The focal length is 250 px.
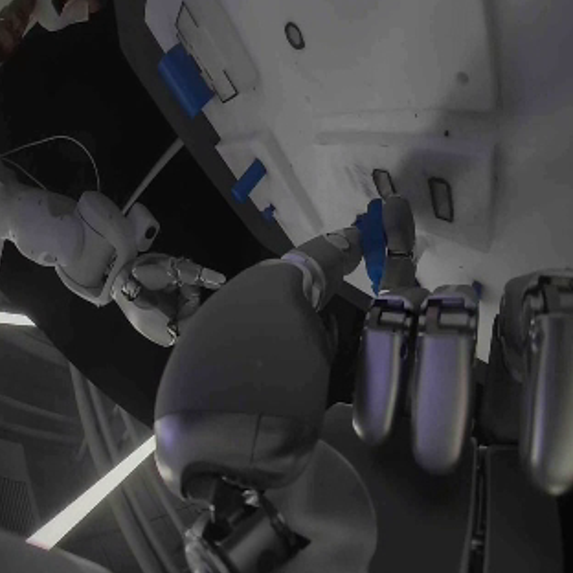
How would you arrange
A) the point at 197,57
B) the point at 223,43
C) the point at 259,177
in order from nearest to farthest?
the point at 223,43 → the point at 197,57 → the point at 259,177

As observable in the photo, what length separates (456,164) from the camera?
8.5 centimetres

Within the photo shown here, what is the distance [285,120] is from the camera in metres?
0.178

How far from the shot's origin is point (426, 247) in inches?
6.15

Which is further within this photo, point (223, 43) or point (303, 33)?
point (223, 43)

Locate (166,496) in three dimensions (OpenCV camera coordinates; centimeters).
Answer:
(-129.6, 167.5, 211.6)

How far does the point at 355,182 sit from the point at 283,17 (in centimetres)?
9.3

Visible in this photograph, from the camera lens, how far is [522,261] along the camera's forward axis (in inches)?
3.69

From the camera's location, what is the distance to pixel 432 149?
0.090 m

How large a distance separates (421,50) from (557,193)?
0.074 m

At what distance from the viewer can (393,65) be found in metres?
0.075

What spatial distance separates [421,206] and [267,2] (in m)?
0.123

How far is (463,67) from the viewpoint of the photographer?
5.5 cm

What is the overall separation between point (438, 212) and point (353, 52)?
0.079 m

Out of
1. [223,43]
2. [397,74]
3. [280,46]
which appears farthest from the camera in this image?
[223,43]

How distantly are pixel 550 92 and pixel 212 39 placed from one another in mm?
186

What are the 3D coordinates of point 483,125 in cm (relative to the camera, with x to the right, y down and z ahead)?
(7.6, -5.2, 6.9)

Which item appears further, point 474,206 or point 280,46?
point 280,46

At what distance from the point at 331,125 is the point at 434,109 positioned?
79 millimetres

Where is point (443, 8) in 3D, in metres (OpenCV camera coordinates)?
(0.044, -0.070, 0.046)

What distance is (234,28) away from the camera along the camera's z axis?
135 millimetres

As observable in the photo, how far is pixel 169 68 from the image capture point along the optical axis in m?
0.191
